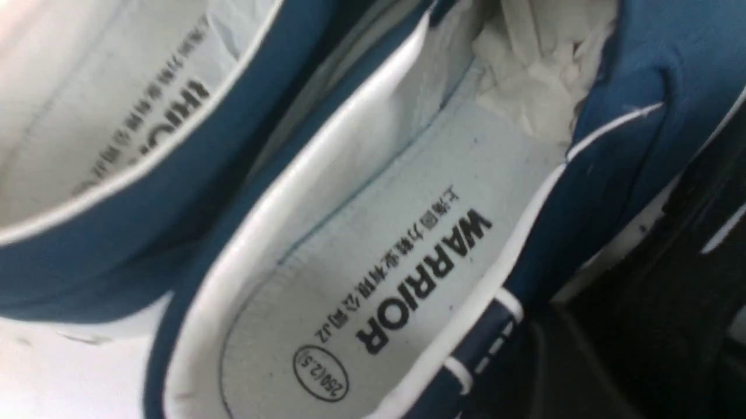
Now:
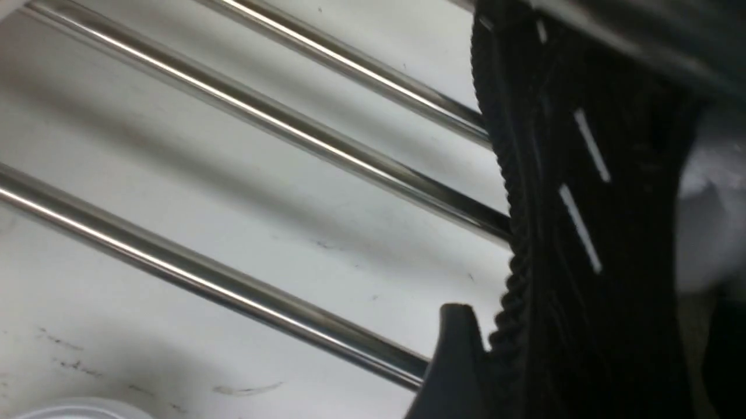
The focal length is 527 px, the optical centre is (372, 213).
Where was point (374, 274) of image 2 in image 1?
out of view
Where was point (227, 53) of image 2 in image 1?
out of view
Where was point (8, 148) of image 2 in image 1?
out of view
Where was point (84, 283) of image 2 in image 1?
out of view
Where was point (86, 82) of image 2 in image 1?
out of view
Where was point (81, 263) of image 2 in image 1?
out of view
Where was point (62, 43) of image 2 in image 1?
out of view
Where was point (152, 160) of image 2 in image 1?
out of view
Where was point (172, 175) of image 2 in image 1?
out of view
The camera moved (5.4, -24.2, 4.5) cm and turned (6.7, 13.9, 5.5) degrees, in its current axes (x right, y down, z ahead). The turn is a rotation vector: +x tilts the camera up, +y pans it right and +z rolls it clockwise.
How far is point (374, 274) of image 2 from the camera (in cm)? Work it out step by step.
In image 1: out of view, so can't triangulate
Depth by eye ≈ 23.4 cm
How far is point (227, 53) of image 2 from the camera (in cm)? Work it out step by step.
In image 1: out of view, so can't triangulate
Depth by eye ≈ 25.4 cm
